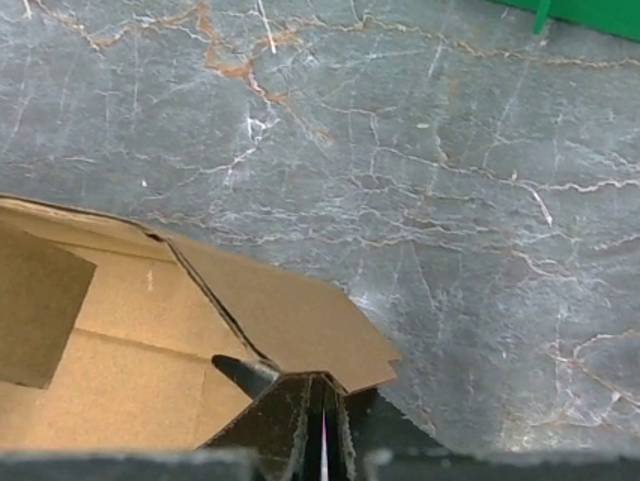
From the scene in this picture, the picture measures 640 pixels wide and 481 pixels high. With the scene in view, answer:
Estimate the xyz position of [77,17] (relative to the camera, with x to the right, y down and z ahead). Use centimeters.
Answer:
(-8.1, -7.4, 20.2)

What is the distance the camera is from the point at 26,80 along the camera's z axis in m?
0.201

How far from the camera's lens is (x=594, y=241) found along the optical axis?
156mm

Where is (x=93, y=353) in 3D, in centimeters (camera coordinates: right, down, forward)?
(-6.7, 3.4, 17.4)

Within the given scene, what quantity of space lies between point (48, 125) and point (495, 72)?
0.142m

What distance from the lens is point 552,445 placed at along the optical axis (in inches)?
5.86

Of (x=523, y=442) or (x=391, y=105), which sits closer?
(x=523, y=442)

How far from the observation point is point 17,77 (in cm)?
20.2

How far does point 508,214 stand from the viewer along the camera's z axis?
0.531 ft

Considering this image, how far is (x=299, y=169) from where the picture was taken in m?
0.176

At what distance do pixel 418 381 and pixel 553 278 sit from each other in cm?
4.6

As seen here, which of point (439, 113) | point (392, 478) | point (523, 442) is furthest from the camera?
point (439, 113)

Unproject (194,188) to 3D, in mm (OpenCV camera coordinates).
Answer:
(-38, -16, 182)

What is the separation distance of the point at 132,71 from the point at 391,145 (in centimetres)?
8.8

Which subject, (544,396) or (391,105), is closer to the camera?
(544,396)

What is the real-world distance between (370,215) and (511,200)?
39 millimetres

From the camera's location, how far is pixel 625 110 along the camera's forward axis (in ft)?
0.527

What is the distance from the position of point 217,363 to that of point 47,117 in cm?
10.2

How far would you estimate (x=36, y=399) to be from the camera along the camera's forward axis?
0.576 feet

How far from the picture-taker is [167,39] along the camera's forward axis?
193mm

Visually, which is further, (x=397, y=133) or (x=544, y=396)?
(x=397, y=133)

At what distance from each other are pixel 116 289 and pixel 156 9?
0.092 metres

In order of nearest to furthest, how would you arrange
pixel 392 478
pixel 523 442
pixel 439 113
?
pixel 392 478 → pixel 523 442 → pixel 439 113
